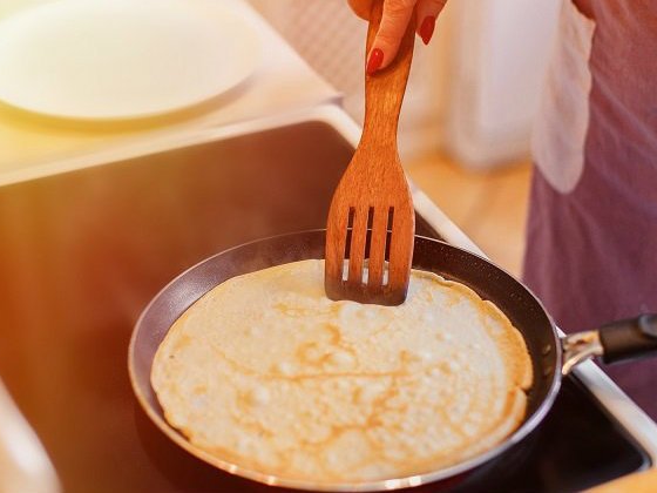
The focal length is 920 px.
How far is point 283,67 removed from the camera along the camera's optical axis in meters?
1.16

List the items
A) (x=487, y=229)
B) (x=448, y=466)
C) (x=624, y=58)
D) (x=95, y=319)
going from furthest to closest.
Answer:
1. (x=487, y=229)
2. (x=624, y=58)
3. (x=95, y=319)
4. (x=448, y=466)

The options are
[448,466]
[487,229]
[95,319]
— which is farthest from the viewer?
[487,229]

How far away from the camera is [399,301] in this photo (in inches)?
30.4

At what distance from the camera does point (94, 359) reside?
0.74m

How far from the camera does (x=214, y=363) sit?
2.35ft

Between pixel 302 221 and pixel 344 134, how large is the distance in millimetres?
157

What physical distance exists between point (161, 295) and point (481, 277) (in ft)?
0.89

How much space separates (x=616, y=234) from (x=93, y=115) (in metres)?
0.66

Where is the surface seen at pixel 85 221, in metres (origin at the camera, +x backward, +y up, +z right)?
(-0.91, 0.03, -0.24)

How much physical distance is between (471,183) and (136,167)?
5.83 ft

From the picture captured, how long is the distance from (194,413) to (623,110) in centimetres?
67

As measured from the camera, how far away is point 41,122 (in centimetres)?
104

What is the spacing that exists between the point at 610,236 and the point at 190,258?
1.94 feet

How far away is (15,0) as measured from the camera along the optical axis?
128 centimetres

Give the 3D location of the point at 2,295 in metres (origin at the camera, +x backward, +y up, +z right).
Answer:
(-0.81, -0.04, -0.29)

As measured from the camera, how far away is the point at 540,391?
0.66 meters

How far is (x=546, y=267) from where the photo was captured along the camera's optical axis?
4.47 feet

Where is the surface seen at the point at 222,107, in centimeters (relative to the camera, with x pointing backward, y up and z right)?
(-108, 16, -13)

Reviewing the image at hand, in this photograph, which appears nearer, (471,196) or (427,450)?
(427,450)

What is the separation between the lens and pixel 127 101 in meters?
1.07

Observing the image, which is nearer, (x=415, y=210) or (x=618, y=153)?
(x=415, y=210)

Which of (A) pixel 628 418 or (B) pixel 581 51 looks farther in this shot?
(B) pixel 581 51
